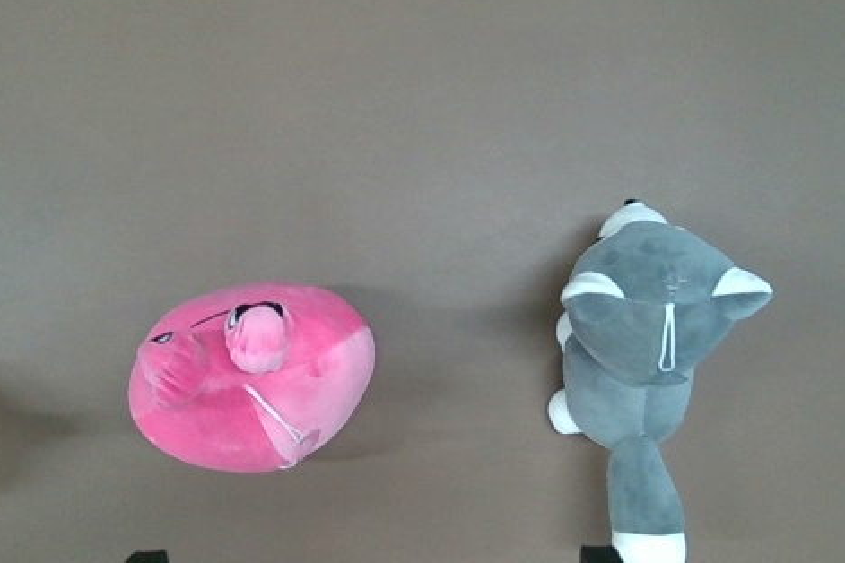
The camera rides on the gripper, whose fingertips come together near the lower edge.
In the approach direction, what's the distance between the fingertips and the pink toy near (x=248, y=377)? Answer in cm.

29.2 cm

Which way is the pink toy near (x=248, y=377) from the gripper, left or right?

left

